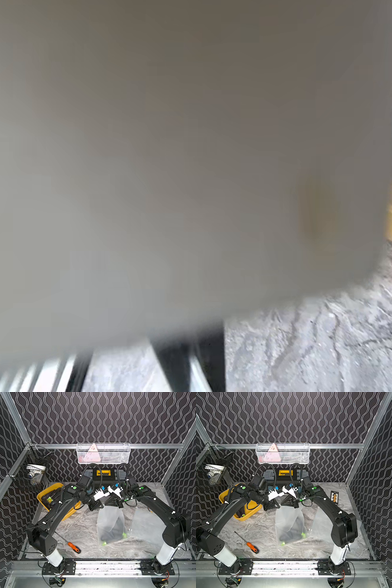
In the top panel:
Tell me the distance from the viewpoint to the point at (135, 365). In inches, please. 16.0 in
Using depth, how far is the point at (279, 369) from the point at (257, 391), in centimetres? 2.8 cm
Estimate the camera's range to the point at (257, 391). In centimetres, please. 35.1 cm
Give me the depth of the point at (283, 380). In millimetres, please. 350 mm
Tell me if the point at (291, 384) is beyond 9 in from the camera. yes
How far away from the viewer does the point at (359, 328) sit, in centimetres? 35.6 cm
